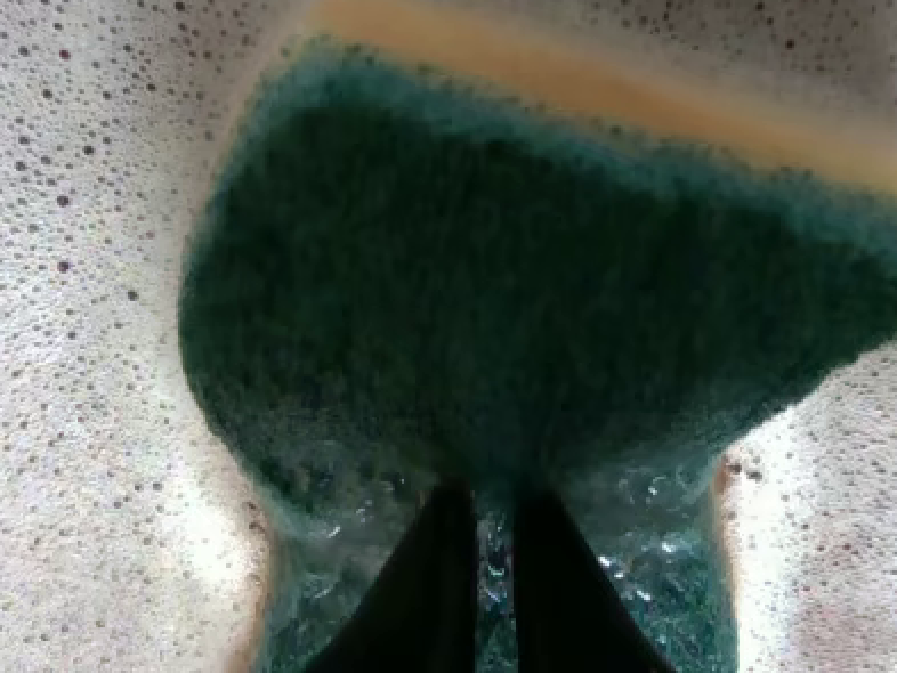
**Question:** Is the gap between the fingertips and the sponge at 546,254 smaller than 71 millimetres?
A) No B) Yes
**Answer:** B

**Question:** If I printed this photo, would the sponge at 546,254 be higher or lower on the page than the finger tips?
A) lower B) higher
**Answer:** B

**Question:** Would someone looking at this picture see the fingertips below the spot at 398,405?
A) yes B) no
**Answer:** A

